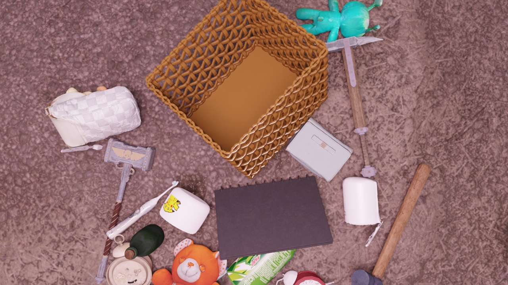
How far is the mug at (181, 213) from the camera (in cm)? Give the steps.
Opposite edges: (166, 199), (203, 222)
Actual size ≈ 9.6 cm
Size in pixels = √((203 - 166)² + (222 - 199)²) = 44 px
Focal length ≈ 360 px
Distance from the camera = focal length · actual size / size in pixels = 360 · 9.6 / 44 = 78.5 cm
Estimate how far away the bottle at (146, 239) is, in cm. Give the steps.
Opposite edges: (125, 257), (161, 228)
Actual size ≈ 9.5 cm
Size in pixels = √((161 - 125)² + (257 - 228)²) = 46 px
Distance from the camera = focal length · actual size / size in pixels = 360 · 9.5 / 46 = 74.3 cm
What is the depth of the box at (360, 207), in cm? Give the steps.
Opposite edges: (357, 176), (366, 246)
Actual size ≈ 15.6 cm
Size in pixels = √((366 - 357)² + (246 - 176)²) = 71 px
Distance from the camera = focal length · actual size / size in pixels = 360 · 15.6 / 71 = 79.1 cm
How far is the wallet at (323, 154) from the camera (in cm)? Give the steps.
Opposite edges: (295, 133), (341, 168)
Actual size ≈ 13.0 cm
Size in pixels = √((341 - 295)² + (168 - 133)²) = 58 px
Distance from the camera = focal length · actual size / size in pixels = 360 · 13.0 / 58 = 80.7 cm
